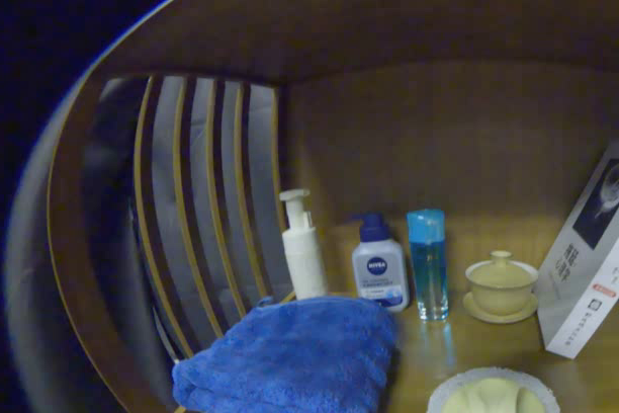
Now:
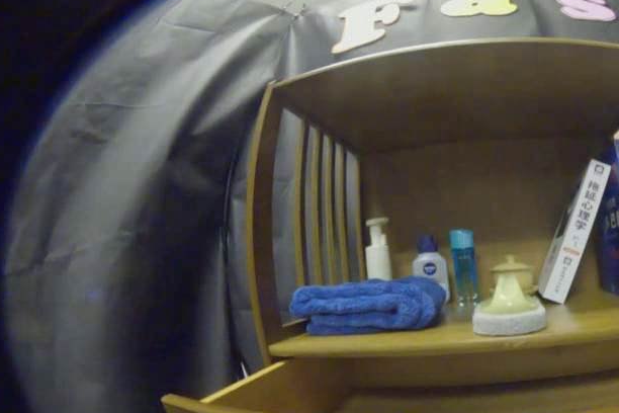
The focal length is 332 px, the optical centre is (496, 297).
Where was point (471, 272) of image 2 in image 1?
[439, 272]
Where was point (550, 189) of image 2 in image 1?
[575, 146]
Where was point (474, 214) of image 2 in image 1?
[451, 170]
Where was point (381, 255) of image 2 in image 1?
[305, 245]
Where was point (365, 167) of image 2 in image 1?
[287, 102]
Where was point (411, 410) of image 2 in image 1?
out of view
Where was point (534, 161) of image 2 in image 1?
[556, 98]
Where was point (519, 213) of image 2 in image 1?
[521, 176]
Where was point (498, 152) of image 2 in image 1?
[500, 77]
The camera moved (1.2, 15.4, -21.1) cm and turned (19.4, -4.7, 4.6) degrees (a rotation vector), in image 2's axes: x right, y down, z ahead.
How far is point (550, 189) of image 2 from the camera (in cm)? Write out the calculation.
In image 1: (575, 146)
Lens distortion: too large to triangulate
Depth ≈ 63.8 cm
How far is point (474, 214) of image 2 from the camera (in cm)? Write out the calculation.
In image 1: (451, 170)
Lens distortion: too large to triangulate
Depth ≈ 64.5 cm
